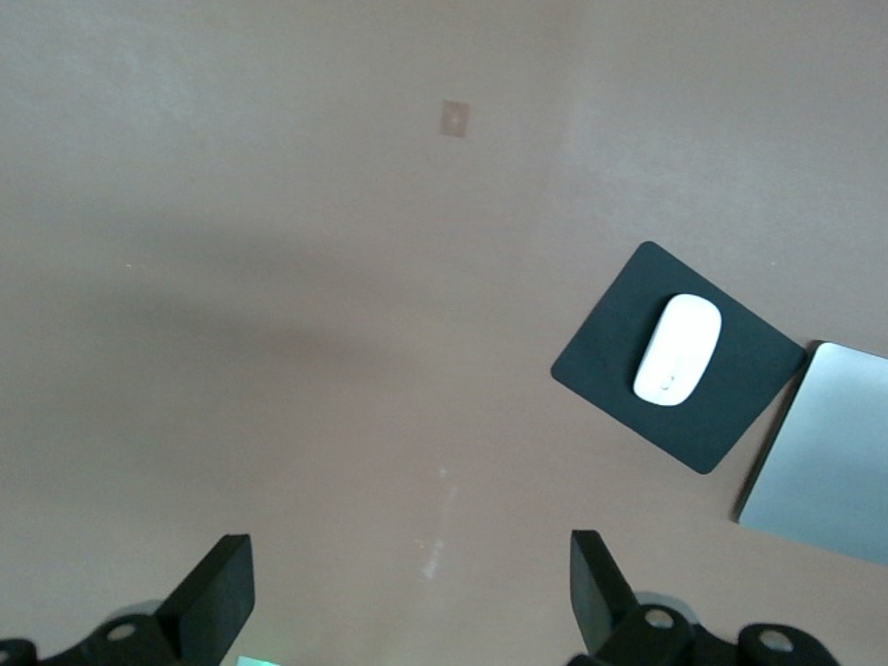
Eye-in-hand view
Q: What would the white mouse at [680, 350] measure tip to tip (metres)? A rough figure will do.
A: 0.11 metres
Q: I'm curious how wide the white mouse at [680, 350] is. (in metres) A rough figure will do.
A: 0.06 metres
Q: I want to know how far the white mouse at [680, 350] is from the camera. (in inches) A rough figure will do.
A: 20 inches
